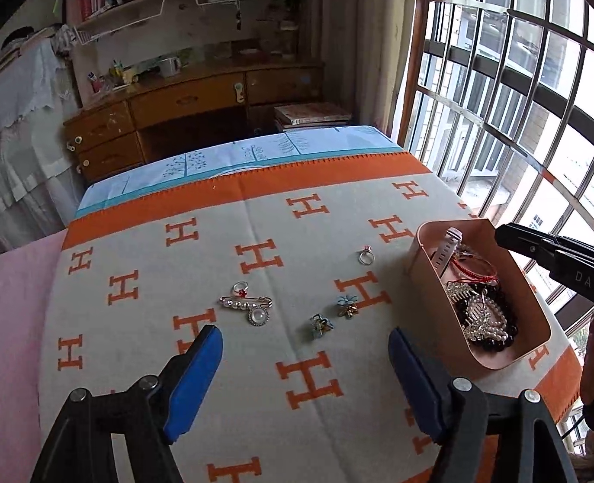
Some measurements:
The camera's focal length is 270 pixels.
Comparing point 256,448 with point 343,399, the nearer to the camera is point 256,448.
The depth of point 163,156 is 46.4 inches.
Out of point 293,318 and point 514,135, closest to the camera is point 293,318.
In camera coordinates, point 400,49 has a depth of 22.3 inches.
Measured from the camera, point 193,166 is 17.9 inches away.
